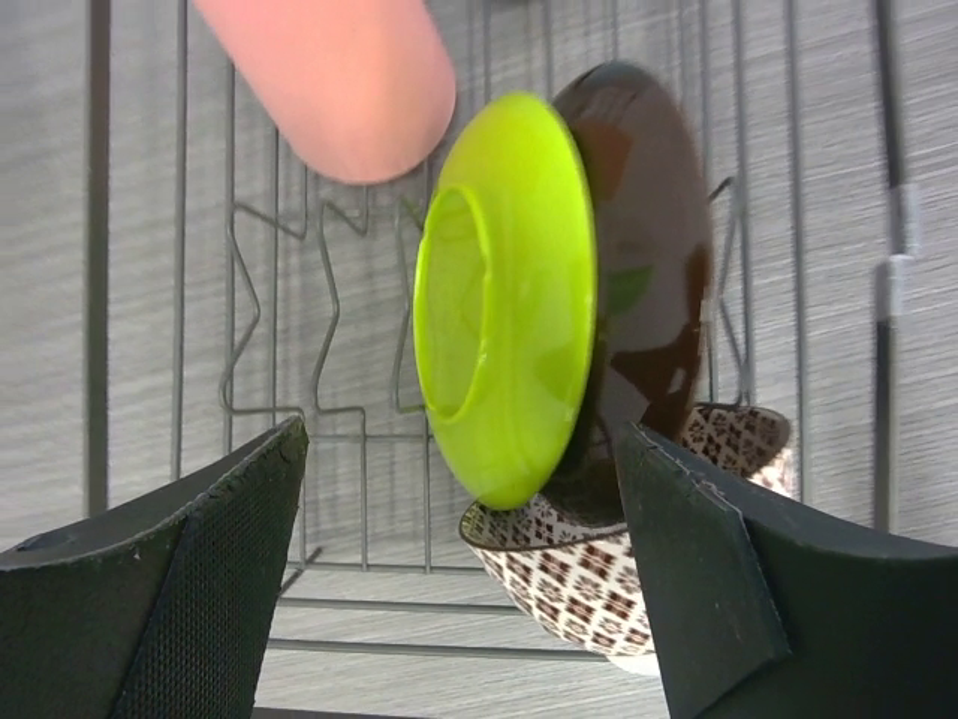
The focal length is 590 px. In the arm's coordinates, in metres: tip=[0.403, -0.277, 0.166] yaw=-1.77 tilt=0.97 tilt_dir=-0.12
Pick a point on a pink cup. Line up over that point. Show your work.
Pink cup: at (351, 75)
Spot straight below the gripper: (480, 431)
Error right in the image ≈ -0.047 m
Error up in the image ≈ 0.124 m
Image right, in the arm's axes = (cos(yaw), sin(yaw)) = (cos(-1.77), sin(-1.77)) = (-0.198, -0.980)
Image up, in the arm's axes = (-sin(yaw), cos(yaw)) = (0.980, -0.198)
Move = error right × image right + error up × image up = -0.047 × (-0.198, -0.980) + 0.124 × (0.980, -0.198) = (0.131, 0.022) m
Target = tip + move = (0.403, -0.277) + (0.131, 0.022) = (0.534, -0.255) m
Distance to move = √(0.131² + 0.022²) = 0.133 m
Lined up to begin with (within 0.02 m)? 0.133 ≥ 0.02, so no
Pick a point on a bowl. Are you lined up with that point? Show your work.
Bowl: at (566, 572)
Spot straight below the gripper: (480, 431)
Error right in the image ≈ 0.025 m
Error up in the image ≈ -0.039 m
Image right, in the arm's axes = (cos(yaw), sin(yaw)) = (cos(-1.77), sin(-1.77)) = (-0.198, -0.980)
Image up, in the arm's axes = (-sin(yaw), cos(yaw)) = (0.980, -0.198)
Move = error right × image right + error up × image up = 0.025 × (-0.198, -0.980) + (-0.039) × (0.980, -0.198) = (-0.043, -0.017) m
Target = tip + move = (0.403, -0.277) + (-0.043, -0.017) = (0.360, -0.294) m
Distance to move = √((-0.043)² + (-0.017)²) = 0.046 m
Lined up (within 0.02 m)? 0.046 ≥ 0.02, so no
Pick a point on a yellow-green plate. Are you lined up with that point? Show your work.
Yellow-green plate: at (503, 300)
Spot straight below the gripper: (480, 431)
Error right in the image ≈ 0.008 m
Error up in the image ≈ 0.037 m
Image right, in the arm's axes = (cos(yaw), sin(yaw)) = (cos(-1.77), sin(-1.77)) = (-0.198, -0.980)
Image up, in the arm's axes = (-sin(yaw), cos(yaw)) = (0.980, -0.198)
Move = error right × image right + error up × image up = 0.008 × (-0.198, -0.980) + 0.037 × (0.980, -0.198) = (0.035, -0.015) m
Target = tip + move = (0.403, -0.277) + (0.035, -0.015) = (0.438, -0.292) m
Distance to move = √(0.035² + (-0.015)²) = 0.038 m
Lined up (within 0.02 m)? 0.038 ≥ 0.02, so no
